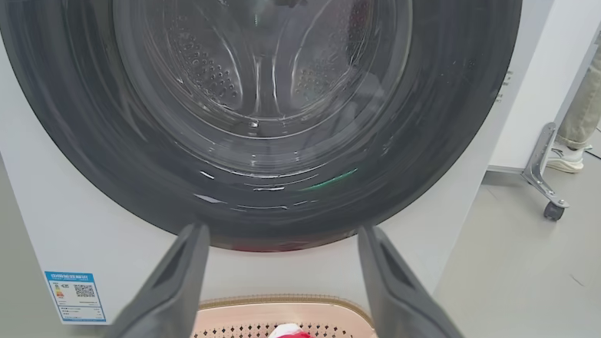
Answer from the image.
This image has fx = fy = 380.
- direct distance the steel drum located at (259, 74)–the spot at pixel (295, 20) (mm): 70
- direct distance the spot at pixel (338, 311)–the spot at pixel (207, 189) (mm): 240
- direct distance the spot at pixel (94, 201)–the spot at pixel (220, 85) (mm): 206
